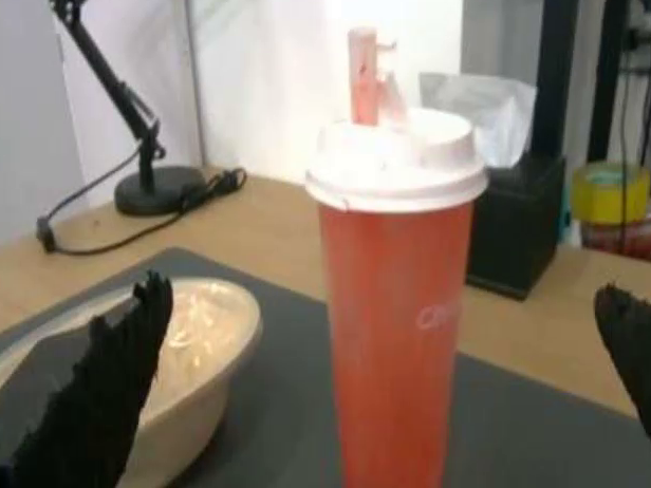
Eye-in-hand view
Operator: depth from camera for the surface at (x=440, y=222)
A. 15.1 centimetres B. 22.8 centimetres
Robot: B. 22.8 centimetres
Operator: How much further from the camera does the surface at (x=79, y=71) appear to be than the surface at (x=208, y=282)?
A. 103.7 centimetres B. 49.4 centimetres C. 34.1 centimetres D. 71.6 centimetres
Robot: D. 71.6 centimetres
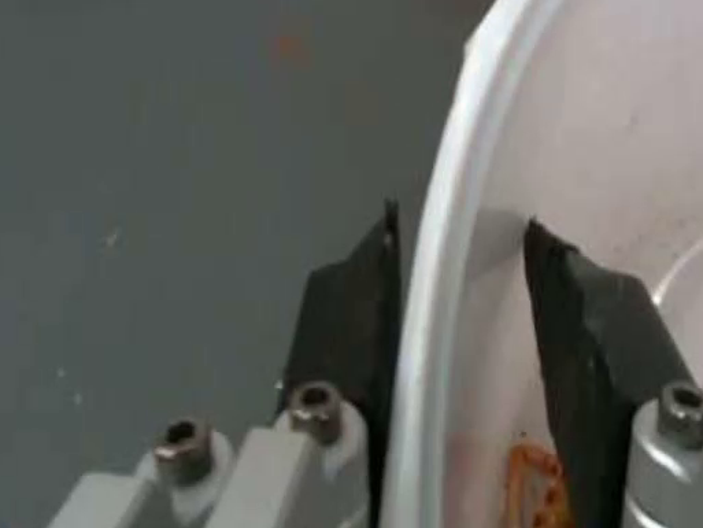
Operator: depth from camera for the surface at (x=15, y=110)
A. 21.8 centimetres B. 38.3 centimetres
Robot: A. 21.8 centimetres
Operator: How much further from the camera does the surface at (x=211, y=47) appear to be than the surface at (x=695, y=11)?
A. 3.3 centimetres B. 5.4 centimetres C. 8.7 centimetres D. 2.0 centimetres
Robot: C. 8.7 centimetres
